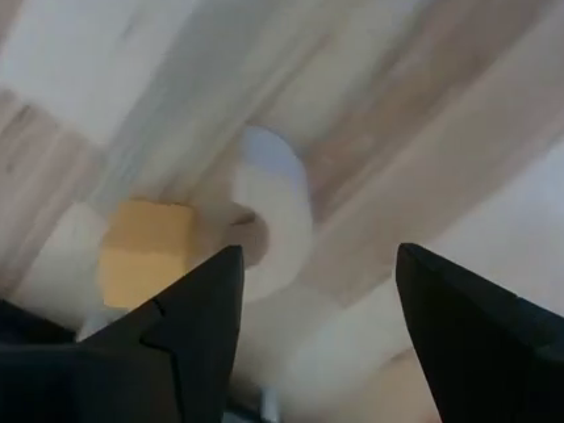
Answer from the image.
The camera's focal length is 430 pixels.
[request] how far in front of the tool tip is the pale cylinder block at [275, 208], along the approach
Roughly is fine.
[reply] About 4 cm
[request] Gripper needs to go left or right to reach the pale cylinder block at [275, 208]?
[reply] Left
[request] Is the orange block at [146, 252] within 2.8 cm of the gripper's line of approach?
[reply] No
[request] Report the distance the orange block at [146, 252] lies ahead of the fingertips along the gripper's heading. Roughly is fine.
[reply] About 4 cm
